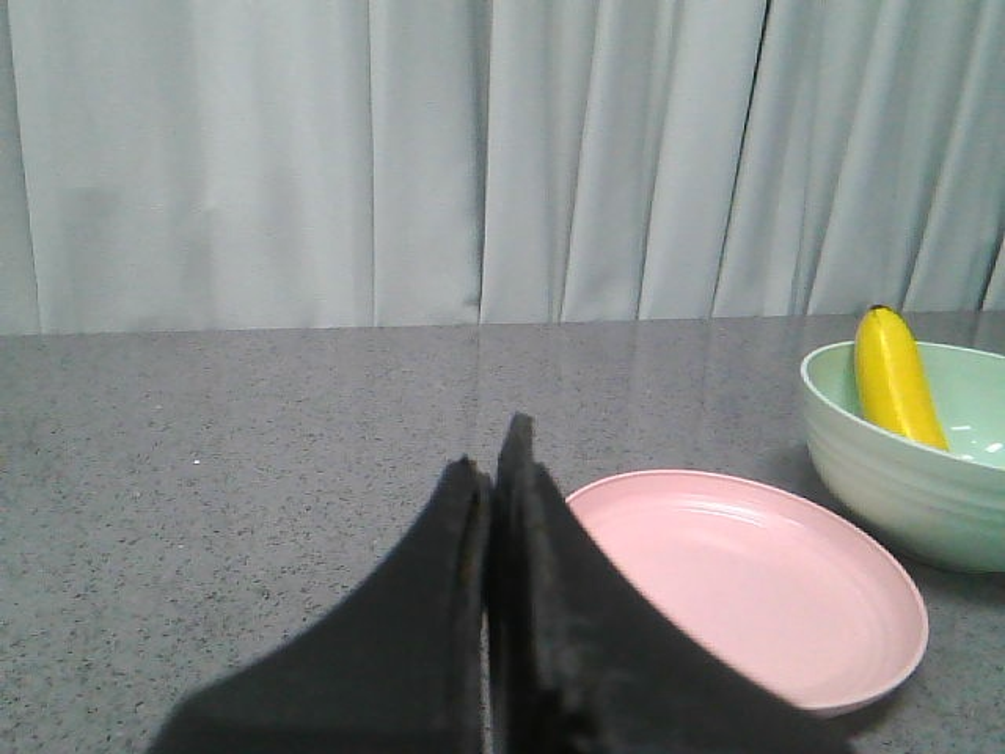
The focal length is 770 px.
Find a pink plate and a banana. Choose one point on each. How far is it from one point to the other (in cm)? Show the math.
Pink plate: pixel (773, 581), depth ≈ 43.7 cm
Banana: pixel (895, 396), depth ≈ 50.4 cm
Difference across the image ≈ 14.3 cm
Depth difference = 50.4 - 43.7 = 6.7 cm
Total distance = √(difference across the image² + depth difference²) = √(14.3² + 6.7²) = 15.8 cm
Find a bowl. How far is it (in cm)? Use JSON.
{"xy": [930, 501], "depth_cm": 41.5}
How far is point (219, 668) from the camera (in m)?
0.368
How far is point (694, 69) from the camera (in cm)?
81.8
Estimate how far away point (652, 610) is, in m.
0.079
